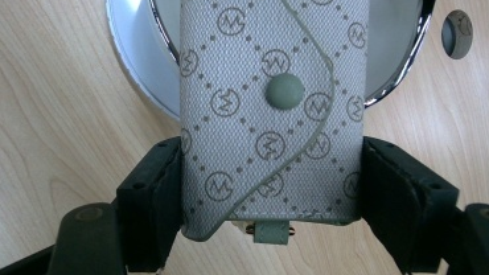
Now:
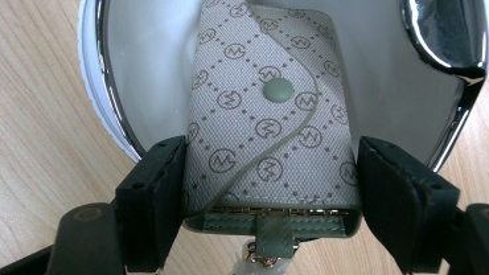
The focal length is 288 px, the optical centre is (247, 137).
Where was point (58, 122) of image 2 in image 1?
[78, 61]
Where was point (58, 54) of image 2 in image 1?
[83, 0]
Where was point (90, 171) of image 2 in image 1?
[104, 109]
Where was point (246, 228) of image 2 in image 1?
moved
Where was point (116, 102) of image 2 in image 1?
[156, 9]
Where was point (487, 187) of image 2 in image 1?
[446, 156]
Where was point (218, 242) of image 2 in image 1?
hidden
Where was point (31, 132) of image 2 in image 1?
[52, 68]
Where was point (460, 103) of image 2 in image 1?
[420, 16]
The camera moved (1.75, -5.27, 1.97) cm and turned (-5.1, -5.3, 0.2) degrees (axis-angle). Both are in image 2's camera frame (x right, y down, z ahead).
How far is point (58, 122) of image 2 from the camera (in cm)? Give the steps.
Same point in image 1: (78, 61)
Lens distortion: small
With the camera's turn undone = (78, 61) rotated by (5.1, 5.3, -0.2) degrees = (108, 38)
Shift in y = 38 - 122 = -84 px
Pixels from centre = 38 - 137 = -99 px
Depth = (focal length · move down - pixels from centre · move ahead) / shift = (288 · (-5.27) - (-99) · 1.97) / (-84) = (-1517.76 - (-195.03)) / (-84) = -1322.73 / (-84) = 15.7 cm
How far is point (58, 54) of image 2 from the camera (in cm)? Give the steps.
Same point in image 1: (83, 0)
Lens distortion: small
With the camera's turn undone = (83, 0) rotated by (5.1, 5.3, -0.2) degrees = (109, -25)
Shift in y = -25 - 54 = -79 px
Pixels from centre = -25 - 137 = -162 px
Depth = (focal length · move down - pixels from centre · move ahead) / shift = (288 · (-5.27) - (-162) · 1.97) / (-79) = (-1517.76 - (-319.14)) / (-79) = -1198.62 / (-79) = 15.2 cm
